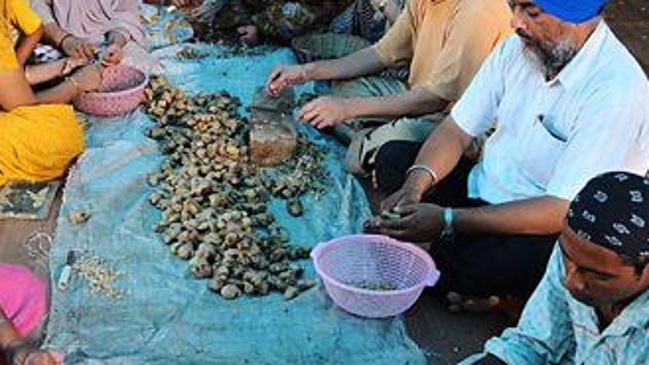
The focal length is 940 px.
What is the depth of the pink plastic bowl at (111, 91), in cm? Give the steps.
Edge pixels: (75, 98), (144, 97)
True span ≈ 30.8 cm
Span in the image = √((144 − 75)² + (98 − 97)²) = 69 px
Distance = focal length × true span ÷ span in the image = 940 × 30.8 ÷ 69 = 419.6 cm
